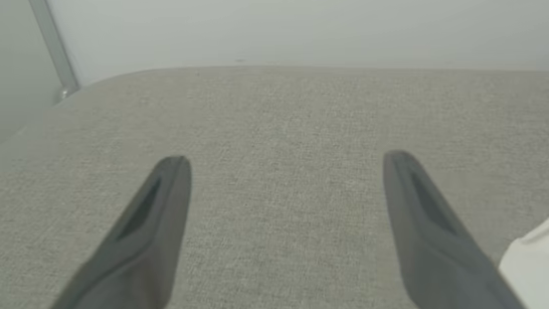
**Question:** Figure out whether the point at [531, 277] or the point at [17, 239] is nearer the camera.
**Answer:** the point at [531, 277]

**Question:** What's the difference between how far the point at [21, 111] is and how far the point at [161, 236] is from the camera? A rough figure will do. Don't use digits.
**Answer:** sixty-one centimetres

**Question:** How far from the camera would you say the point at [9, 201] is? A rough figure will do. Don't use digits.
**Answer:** thirty-four centimetres

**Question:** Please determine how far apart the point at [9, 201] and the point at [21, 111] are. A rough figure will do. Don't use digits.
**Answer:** forty centimetres

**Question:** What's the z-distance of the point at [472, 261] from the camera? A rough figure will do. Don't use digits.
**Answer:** seven centimetres

